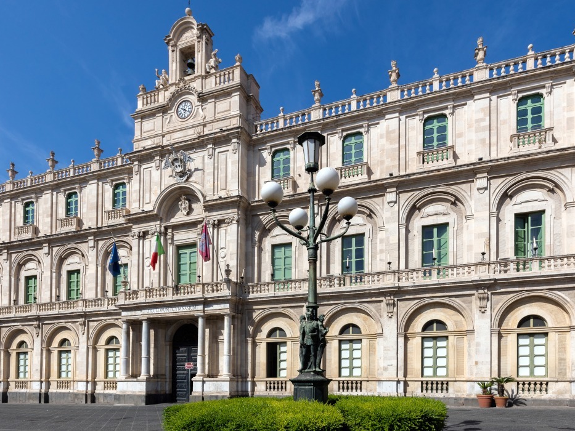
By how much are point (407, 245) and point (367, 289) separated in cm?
283

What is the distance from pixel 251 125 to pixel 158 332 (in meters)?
12.6

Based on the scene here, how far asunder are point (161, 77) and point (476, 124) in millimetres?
18359

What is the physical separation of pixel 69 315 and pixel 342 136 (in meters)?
19.9

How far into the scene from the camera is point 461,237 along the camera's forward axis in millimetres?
27270

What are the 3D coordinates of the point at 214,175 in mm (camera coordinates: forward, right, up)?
(32089, -3955, 2194)

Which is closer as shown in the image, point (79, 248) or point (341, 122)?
point (341, 122)

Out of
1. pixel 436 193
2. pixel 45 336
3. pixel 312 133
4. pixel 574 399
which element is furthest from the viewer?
pixel 45 336

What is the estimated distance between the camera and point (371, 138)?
97.9 ft

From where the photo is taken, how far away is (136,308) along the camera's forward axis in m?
32.0

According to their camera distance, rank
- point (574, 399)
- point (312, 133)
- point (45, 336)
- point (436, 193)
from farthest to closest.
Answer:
point (45, 336) > point (436, 193) > point (574, 399) > point (312, 133)

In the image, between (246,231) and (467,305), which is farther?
(246,231)

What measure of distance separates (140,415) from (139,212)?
12305mm

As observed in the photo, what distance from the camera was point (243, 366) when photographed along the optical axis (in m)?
30.3

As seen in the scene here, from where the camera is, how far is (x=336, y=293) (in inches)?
1122

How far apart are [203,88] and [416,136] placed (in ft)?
40.7

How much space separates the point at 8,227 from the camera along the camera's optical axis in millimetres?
39908

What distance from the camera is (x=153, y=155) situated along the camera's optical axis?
111ft

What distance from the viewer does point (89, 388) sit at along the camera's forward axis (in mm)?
34291

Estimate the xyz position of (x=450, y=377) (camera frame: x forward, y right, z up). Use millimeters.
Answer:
(26180, 7049, -7025)

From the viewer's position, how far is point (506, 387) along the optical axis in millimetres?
24871

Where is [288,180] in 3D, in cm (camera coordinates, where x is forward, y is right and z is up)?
(3087, 2, 184)

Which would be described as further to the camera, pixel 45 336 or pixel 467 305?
pixel 45 336
